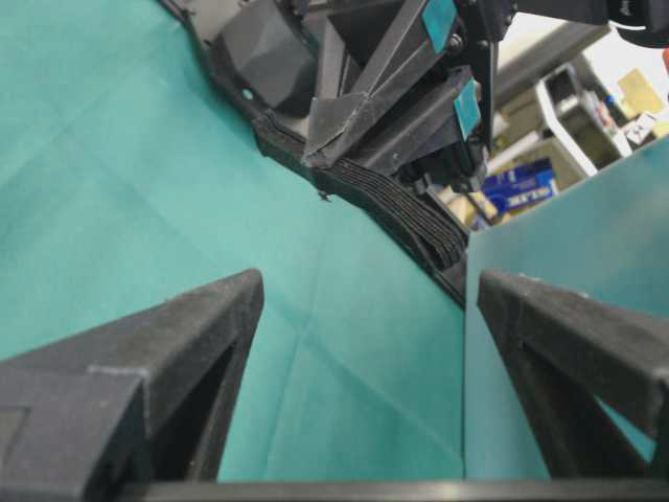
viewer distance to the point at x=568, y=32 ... 1728 mm
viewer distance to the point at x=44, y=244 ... 420 mm
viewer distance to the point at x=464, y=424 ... 656 mm
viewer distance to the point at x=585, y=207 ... 760 mm
